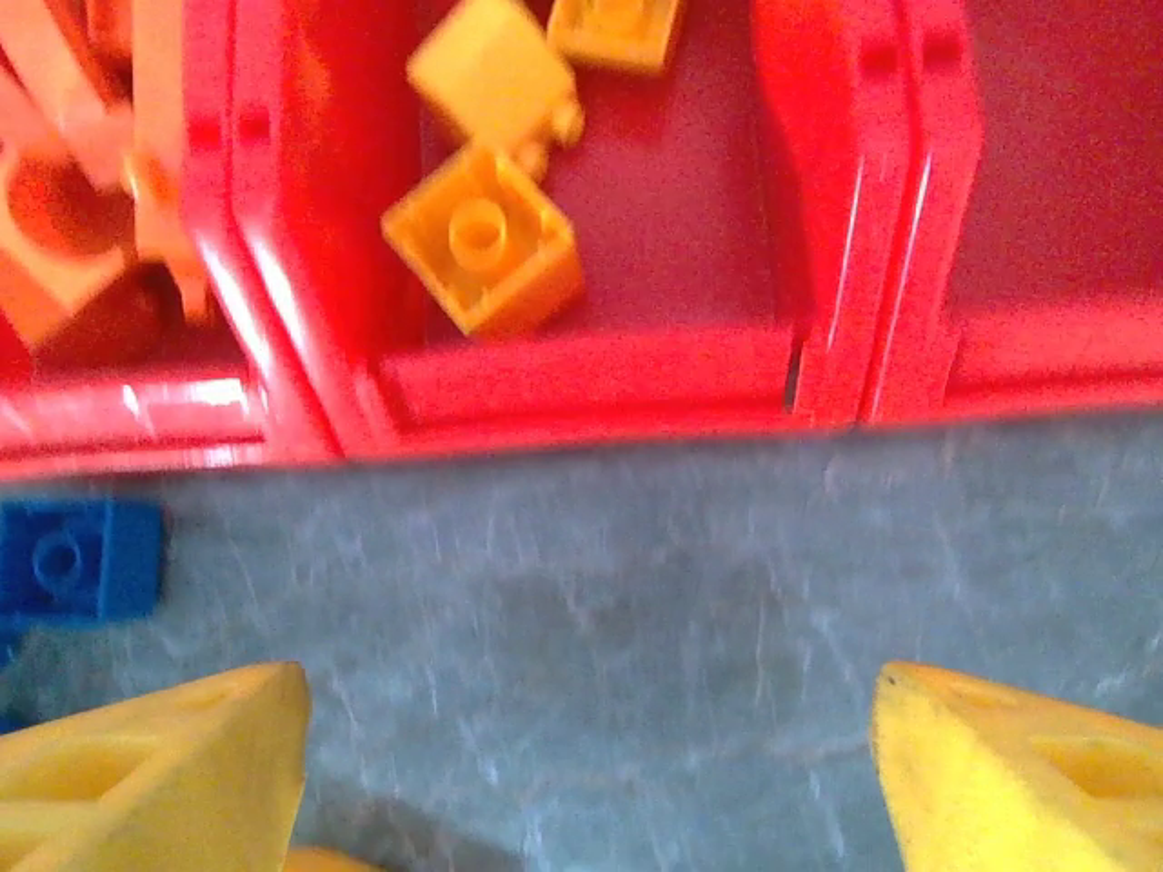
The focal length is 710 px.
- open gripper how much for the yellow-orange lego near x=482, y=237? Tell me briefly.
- 4.4 cm, roughly.
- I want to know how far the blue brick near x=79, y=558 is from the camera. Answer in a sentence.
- It's 18.2 cm away.
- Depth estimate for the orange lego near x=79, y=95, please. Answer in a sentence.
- Its depth is about 17.7 cm.
